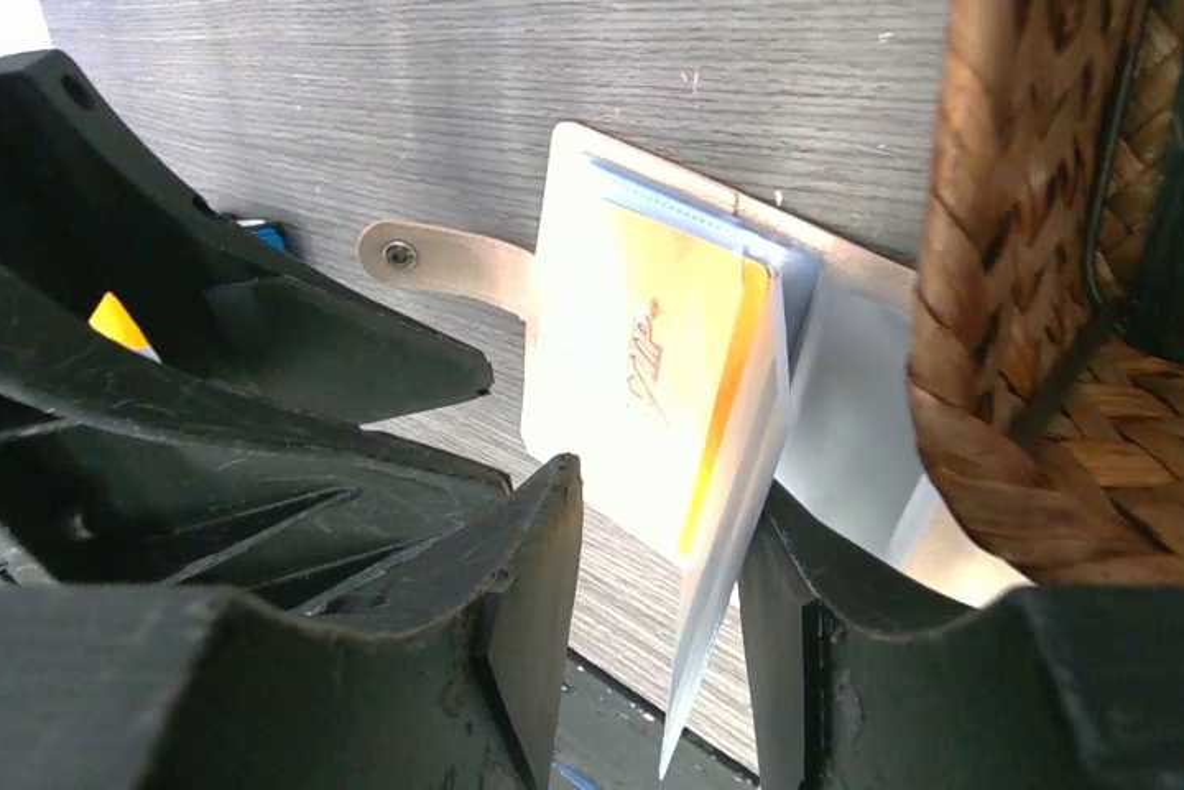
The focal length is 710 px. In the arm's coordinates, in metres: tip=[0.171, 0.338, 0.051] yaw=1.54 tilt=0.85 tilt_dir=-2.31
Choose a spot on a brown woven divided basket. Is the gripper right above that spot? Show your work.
Brown woven divided basket: at (1181, 478)
Spot straight below the gripper: (726, 440)
Offset right in the picture: about 0.087 m
Offset up in the picture: about 0.037 m, after correcting for the viewing angle (in raw pixels, the point is below the landing spot)
Picture right, in the arm's axes = (cos(yaw), sin(yaw)) = (cos(1.54), sin(1.54)) = (0.031, 1.000)
Picture up, in the arm's axes = (-sin(yaw), cos(yaw)) = (-1.000, 0.031)
Move = offset right * picture right + offset up * picture up = 0.087 * (0.031, 1.000) + 0.037 * (-1.000, 0.031) = (-0.034, 0.088) m
Target = tip + move = (0.171, 0.338) + (-0.034, 0.088) = (0.137, 0.426) m
Length of the move = sqrt((-0.034)^2 + 0.088^2) = 0.094 m
Lined up (within 0.02 m)? 0.094 >= 0.02, so no
